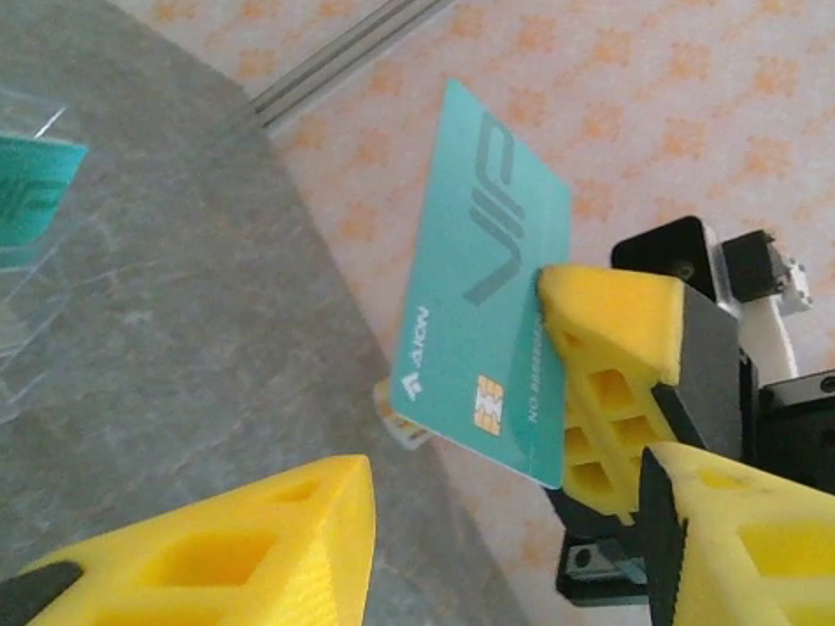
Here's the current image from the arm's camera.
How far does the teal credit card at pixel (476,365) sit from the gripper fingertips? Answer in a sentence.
The gap between the jaw tips and the teal credit card at pixel (476,365) is about 5.1 centimeters.
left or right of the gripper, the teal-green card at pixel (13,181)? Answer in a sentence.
To bring the tool in line with the teal-green card at pixel (13,181), nudge it left.
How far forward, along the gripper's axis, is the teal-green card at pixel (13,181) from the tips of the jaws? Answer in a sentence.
Looking down the gripper's axis, the fingertips are behind the teal-green card at pixel (13,181) by 17.7 centimeters.
